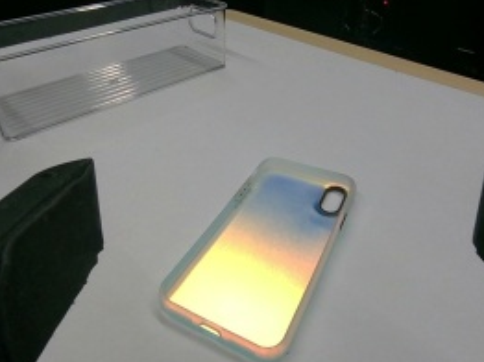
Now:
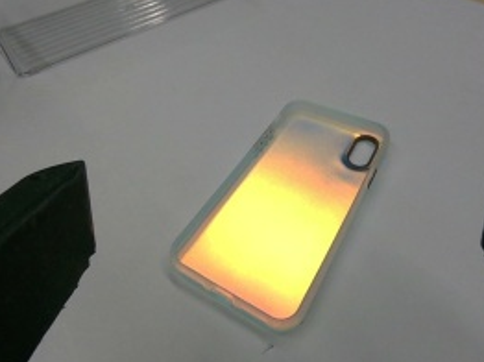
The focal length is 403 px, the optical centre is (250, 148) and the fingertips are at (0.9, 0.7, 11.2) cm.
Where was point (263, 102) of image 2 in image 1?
[240, 160]
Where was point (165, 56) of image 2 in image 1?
[147, 122]
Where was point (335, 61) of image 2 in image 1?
[303, 126]
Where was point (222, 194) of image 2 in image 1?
[206, 240]
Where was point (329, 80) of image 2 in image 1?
[299, 141]
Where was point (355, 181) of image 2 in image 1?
[328, 225]
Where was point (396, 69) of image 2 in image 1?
[357, 131]
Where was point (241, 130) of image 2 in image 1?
[220, 184]
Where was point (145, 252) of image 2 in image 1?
[133, 293]
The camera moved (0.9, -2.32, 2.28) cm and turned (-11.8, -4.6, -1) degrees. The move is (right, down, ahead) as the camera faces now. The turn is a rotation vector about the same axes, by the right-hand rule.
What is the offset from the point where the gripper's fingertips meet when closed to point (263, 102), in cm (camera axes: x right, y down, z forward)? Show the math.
Match in image 1: (240, 160)
Lens distortion: small
Corrected for the turn = (240, 160) rotated by (11.8, 4.6, 1) degrees = (273, 76)
Parallax in y = 76 - 102 = -26 px
Pixels from centre = 76 - 148 = -72 px
Depth = (focal length * move down - pixels from centre * move ahead) / parallax = (403 * (-2.32) - (-72) * 2.28) / (-26) = (-934.96 - (-164.16)) / (-26) = -770.8 / (-26) = 29.6 cm
Right of the camera = (x - centre x) * depth / focal length = (263 - 250) * 29.6 / 403 = 1.0 cm
Down from the camera = (y - centre y) * depth / focal length = (102 - 148) * 29.6 / 403 = -3.4 cm
Offset = (right, down, depth) - fingertips = (1.0, -3.4, 29.6) - (0.9, 0.7, 11.2) = (0.1, -4.1, 18.4) cm
Between the fingers? no
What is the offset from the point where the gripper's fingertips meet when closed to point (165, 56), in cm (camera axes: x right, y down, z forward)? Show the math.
Match in image 1: (147, 122)
Lens distortion: small
Corrected for the turn = (147, 122) rotated by (11.8, 4.6, 1) degrees = (179, 36)
Parallax in y = 36 - 56 = -20 px
Pixels from centre = 36 - 148 = -112 px
Depth = (focal length * move down - pixels from centre * move ahead) / parallax = (403 * (-2.32) - (-112) * 2.28) / (-20) = (-934.96 - (-255.36)) / (-20) = -679.6 / (-20) = 34.0 cm
Right of the camera = (x - centre x) * depth / focal length = (165 - 250) * 34.0 / 403 = -7.2 cm
Down from the camera = (y - centre y) * depth / focal length = (56 - 148) * 34.0 / 403 = -7.8 cm
Offset = (right, down, depth) - fingertips = (-7.2, -7.8, 34.0) - (0.9, 0.7, 11.2) = (-8.1, -8.5, 22.8) cm
Between the fingers? no
